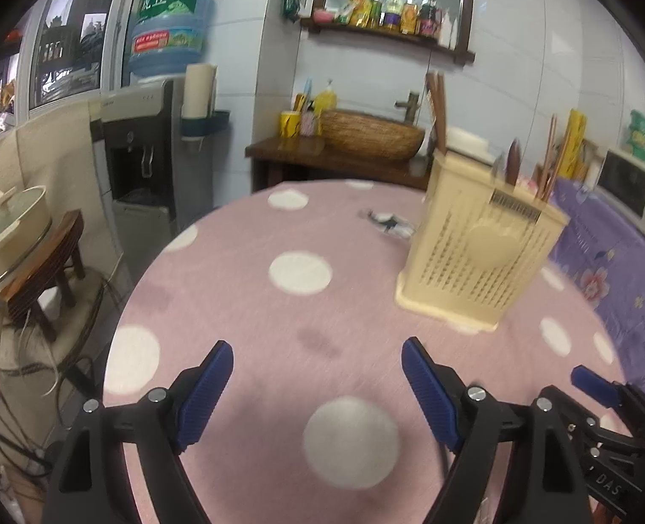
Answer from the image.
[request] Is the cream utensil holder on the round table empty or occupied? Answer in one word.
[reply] Occupied
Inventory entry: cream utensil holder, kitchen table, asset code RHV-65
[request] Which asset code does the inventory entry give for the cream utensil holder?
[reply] RHV-65
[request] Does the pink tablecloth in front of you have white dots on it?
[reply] Yes, the pink tablecloth has large white dots.
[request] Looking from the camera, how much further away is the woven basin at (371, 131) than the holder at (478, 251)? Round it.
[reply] roughly 20 inches
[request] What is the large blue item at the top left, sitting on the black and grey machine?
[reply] A water bottle
